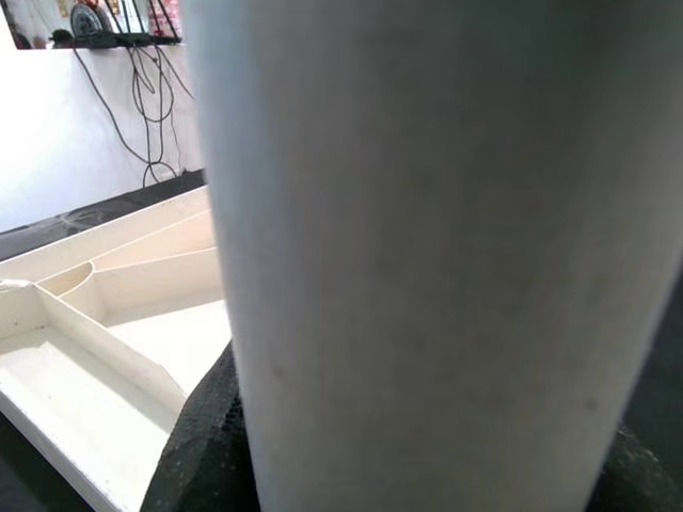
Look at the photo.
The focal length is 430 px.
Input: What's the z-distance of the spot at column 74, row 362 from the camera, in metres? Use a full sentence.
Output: The camera is separated from the spot at column 74, row 362 by 0.239 metres.
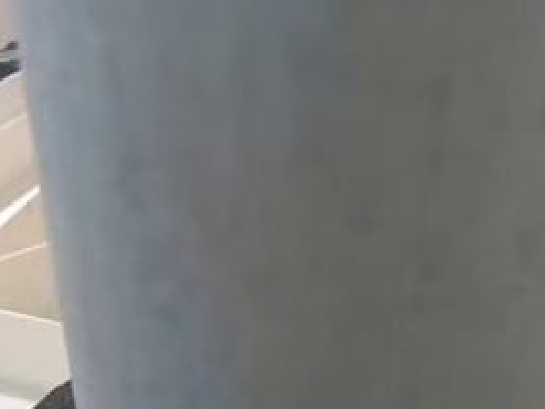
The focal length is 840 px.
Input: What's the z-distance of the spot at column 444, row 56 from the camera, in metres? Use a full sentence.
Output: The camera is separated from the spot at column 444, row 56 by 0.052 metres.
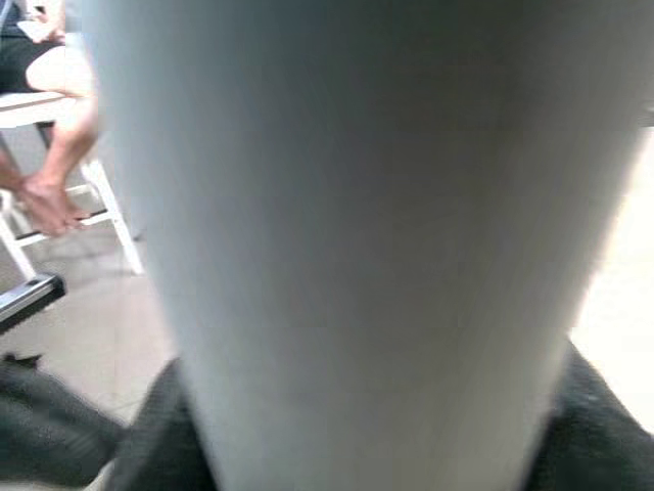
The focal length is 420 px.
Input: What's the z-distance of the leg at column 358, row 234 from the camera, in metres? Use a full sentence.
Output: The camera is separated from the leg at column 358, row 234 by 0.049 metres.
